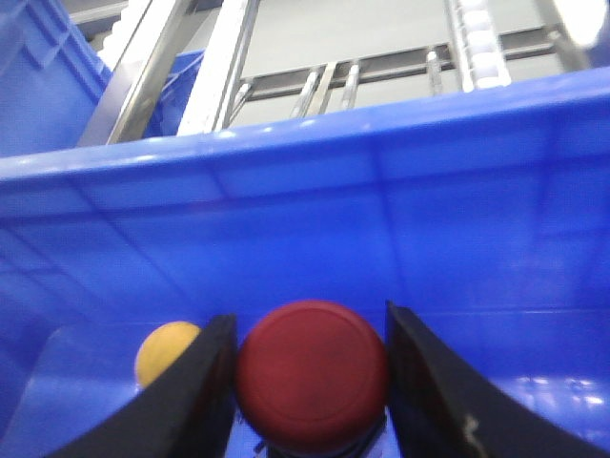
distance from camera to the spot at pixel (51, 295)? (in m) Number only.
0.320
Say whether the spot at pixel (132, 74) sits closer to the lens than the spot at pixel (599, 157) does.
no
Tell me the distance from the viewpoint to the spot at pixel (505, 93). (in m) Number only.
0.176
Along the viewing direction, how far away is the spot at pixel (64, 102)? (in m) Number only.
0.502
How much distance separates the camera from the spot at pixel (543, 351)? (in m) Number only.
0.266
Estimate how far from the lens the spot at pixel (179, 284) is. (in m) Number only.
0.292
how far between the spot at pixel (179, 284) and the spot at pixel (132, 74)
(in m) Number only.
0.367
